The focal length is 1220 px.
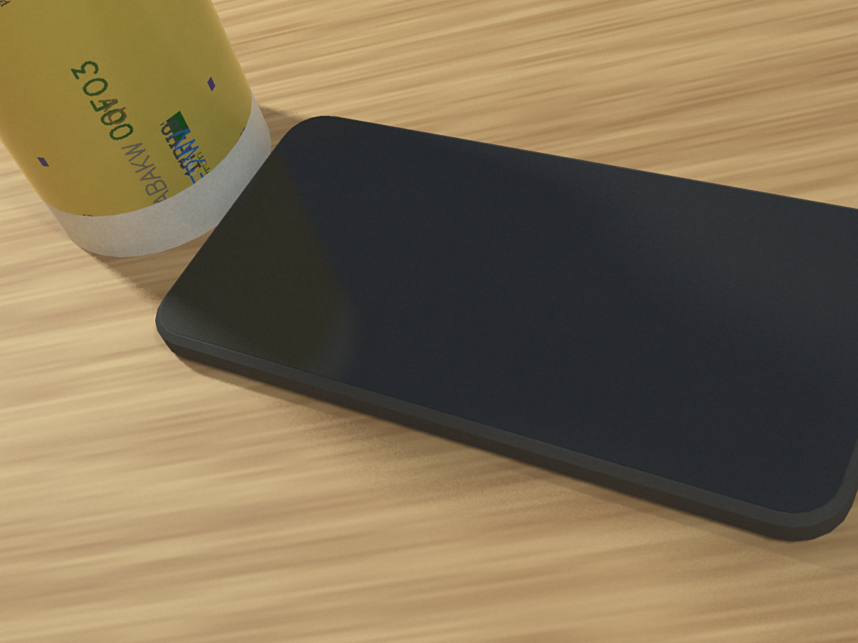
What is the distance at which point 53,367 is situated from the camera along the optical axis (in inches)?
11.21

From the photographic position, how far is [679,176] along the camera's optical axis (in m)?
0.28

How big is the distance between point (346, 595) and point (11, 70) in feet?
0.43

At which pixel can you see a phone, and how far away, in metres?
[548,315], 0.249 metres

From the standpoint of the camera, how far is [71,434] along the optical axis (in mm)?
271

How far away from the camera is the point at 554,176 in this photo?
10.77 inches

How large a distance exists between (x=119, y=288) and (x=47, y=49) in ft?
0.21

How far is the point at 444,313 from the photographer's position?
256 mm

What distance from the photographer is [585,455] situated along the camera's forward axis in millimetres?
226

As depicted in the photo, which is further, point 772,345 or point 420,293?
point 420,293

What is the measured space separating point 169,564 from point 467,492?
0.06 meters

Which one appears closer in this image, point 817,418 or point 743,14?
point 817,418

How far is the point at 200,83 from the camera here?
28.0 centimetres

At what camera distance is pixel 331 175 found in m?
0.29

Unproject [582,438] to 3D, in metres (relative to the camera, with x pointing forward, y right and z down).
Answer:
(0.228, 0.029, 0.022)

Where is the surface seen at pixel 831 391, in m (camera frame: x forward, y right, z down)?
(0.222, 0.074, 0.013)

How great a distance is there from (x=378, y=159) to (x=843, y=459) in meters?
0.13

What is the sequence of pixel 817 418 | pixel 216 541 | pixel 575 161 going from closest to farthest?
1. pixel 817 418
2. pixel 216 541
3. pixel 575 161
